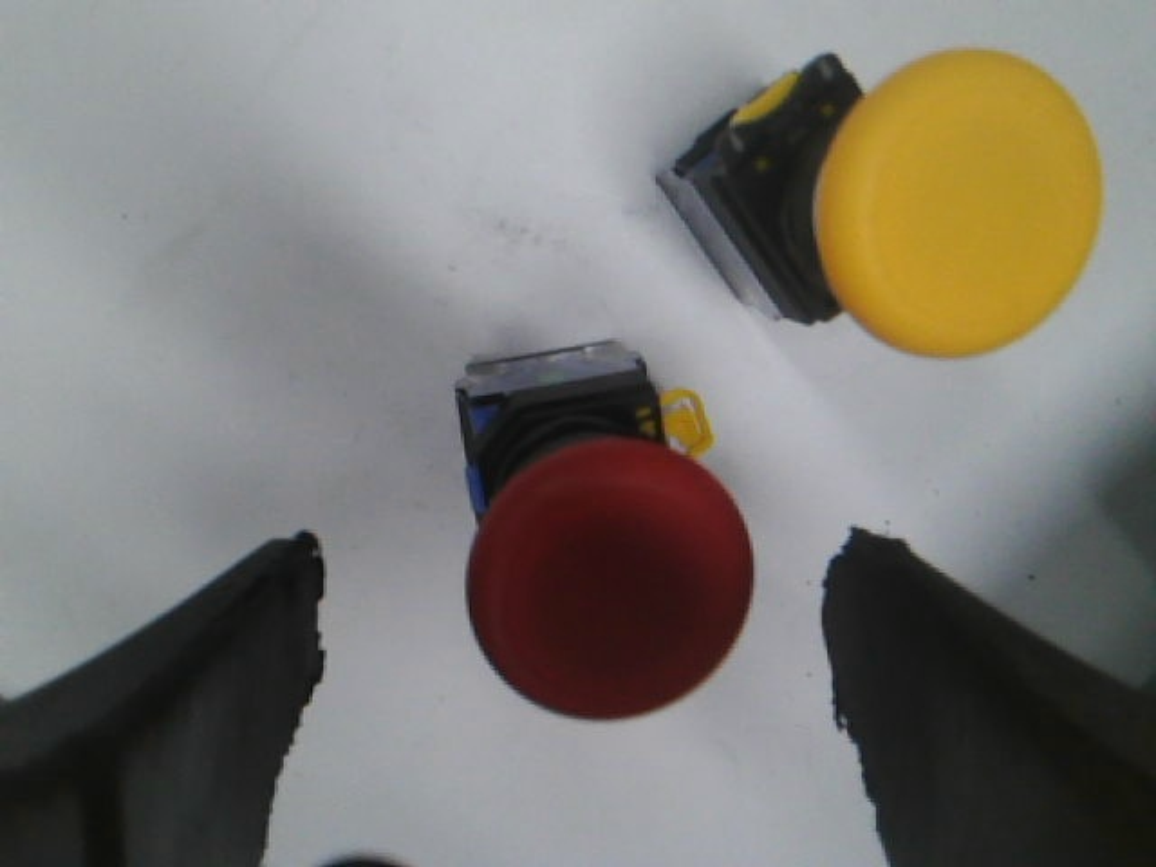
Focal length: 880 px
Operator: With the camera looking straight north, which compass direction, east or west, leads from the red button @ (611, 564) toward the yellow button @ (958, 197)? Format: JSON
Robot: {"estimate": "east"}
Operator: Reading this photo left to right like a line of text, which comes first, the red button @ (611, 564) or the yellow button @ (958, 197)? Format: JSON
Robot: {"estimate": "the red button"}
